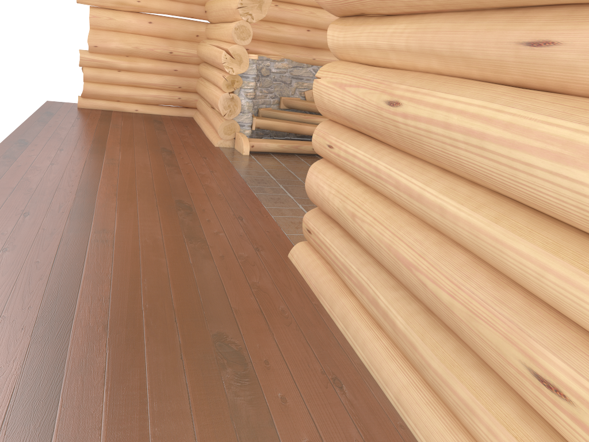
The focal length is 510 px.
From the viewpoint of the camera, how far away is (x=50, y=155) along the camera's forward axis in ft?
21.5

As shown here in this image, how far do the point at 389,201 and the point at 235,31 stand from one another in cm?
558

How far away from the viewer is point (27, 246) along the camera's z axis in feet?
12.8

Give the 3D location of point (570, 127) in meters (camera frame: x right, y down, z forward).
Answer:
(0.93, -0.32, 1.73)

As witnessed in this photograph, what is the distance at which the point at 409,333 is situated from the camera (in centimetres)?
265

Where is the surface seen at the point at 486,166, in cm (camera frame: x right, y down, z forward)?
(79, -23, 209)

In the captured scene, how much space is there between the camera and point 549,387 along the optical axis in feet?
5.71

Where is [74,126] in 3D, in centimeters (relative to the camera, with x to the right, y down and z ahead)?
(-368, -158, 854)

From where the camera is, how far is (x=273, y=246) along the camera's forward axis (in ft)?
14.8

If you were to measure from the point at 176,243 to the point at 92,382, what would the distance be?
1.89m

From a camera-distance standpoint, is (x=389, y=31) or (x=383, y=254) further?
(x=389, y=31)

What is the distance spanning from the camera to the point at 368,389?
2729mm

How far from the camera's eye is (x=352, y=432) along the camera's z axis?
2406mm

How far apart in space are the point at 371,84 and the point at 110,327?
2.12 m

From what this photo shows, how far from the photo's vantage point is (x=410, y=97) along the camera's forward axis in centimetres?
267

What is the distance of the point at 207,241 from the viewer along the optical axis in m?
4.44

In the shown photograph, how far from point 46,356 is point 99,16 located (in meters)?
9.04

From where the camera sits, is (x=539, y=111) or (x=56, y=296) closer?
(x=539, y=111)

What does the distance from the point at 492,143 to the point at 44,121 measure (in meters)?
8.43

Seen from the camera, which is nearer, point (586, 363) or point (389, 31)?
point (586, 363)

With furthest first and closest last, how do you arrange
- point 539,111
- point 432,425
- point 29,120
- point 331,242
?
1. point 29,120
2. point 331,242
3. point 432,425
4. point 539,111

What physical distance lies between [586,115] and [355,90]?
1754mm

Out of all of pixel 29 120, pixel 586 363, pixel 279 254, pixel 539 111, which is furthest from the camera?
pixel 29 120
